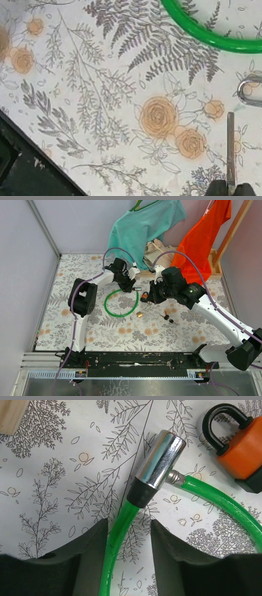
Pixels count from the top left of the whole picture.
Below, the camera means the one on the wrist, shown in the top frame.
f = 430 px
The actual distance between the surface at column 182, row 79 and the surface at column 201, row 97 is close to 2.5cm.
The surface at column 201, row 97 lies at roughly 39.2cm from the camera.
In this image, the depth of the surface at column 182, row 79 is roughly 40.4cm.
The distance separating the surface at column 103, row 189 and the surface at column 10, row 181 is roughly 12.1cm.
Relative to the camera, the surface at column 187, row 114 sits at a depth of 39.9cm.
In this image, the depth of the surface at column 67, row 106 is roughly 47.3cm.
